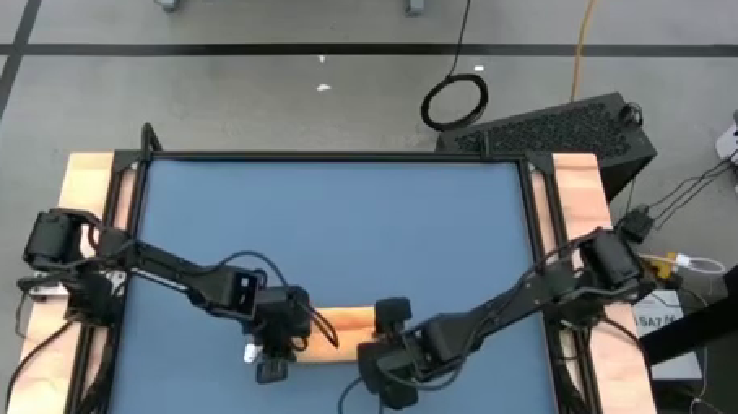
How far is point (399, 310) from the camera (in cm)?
91.3
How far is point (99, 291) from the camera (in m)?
0.91
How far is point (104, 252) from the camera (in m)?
0.68
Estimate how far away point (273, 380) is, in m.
0.87
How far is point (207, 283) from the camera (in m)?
0.78
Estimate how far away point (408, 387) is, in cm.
89.7
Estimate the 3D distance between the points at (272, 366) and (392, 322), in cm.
22.3
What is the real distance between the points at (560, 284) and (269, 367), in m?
0.48
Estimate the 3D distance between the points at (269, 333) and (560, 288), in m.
0.47
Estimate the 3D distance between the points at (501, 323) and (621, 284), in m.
0.16
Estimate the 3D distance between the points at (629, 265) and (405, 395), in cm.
41.8
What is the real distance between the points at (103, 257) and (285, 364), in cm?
36.0
